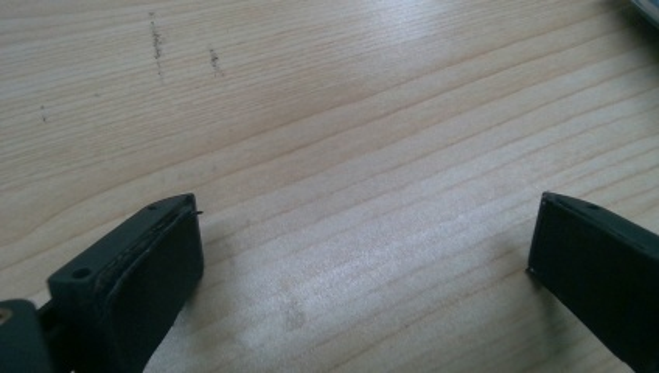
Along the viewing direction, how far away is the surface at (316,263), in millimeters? 98 millimeters.
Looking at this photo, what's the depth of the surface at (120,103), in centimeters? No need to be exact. 13 centimeters.
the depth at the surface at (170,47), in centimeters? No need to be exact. 14 centimeters.
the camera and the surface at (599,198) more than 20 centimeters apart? No.
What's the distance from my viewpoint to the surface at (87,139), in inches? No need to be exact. 5 inches.
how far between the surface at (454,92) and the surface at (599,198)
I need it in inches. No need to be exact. 2 inches.
